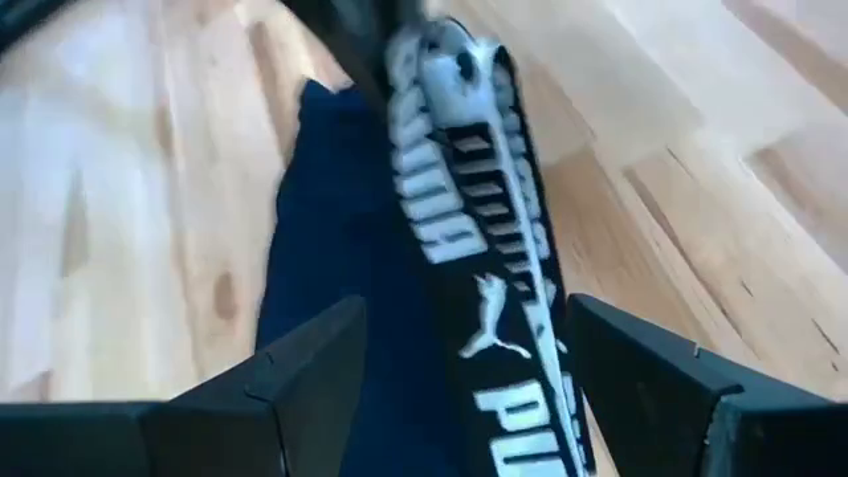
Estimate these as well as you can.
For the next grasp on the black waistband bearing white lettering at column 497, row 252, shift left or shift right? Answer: right
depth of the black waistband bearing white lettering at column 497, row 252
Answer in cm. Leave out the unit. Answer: 13.9
